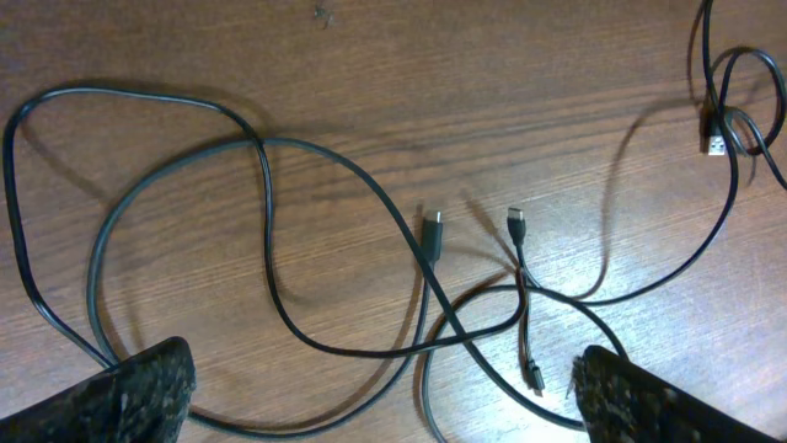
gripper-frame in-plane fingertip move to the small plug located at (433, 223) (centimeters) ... 2.4 to the right; 3.3 down
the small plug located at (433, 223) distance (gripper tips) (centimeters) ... 14.9
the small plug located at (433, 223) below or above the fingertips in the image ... above
